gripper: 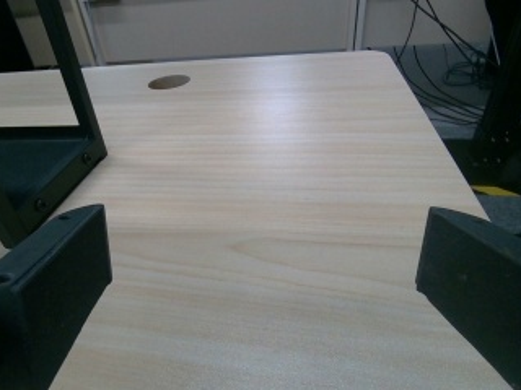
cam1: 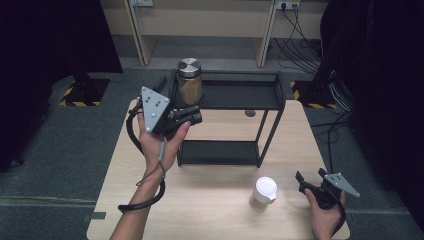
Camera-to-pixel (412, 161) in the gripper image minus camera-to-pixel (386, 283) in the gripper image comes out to 4 cm.
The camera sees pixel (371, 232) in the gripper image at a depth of 11 cm.
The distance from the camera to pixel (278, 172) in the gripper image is 13 cm.
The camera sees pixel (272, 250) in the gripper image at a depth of 10 cm.
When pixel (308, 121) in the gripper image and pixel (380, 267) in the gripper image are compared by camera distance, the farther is pixel (308, 121) in the gripper image.
